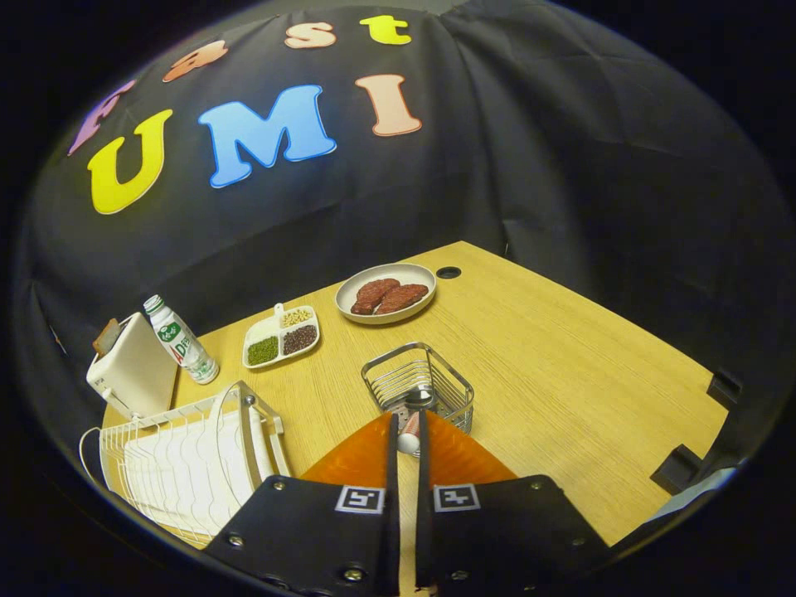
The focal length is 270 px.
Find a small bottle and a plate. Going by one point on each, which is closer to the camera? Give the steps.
Small bottle: pixel (204, 370), depth: about 35.0 cm
Plate: pixel (407, 272), depth: about 54.8 cm
Compare the depths: 35.0 < 54.8
Answer: small bottle
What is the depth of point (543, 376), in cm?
28.0
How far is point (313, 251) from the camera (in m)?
0.701
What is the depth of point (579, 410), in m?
0.225
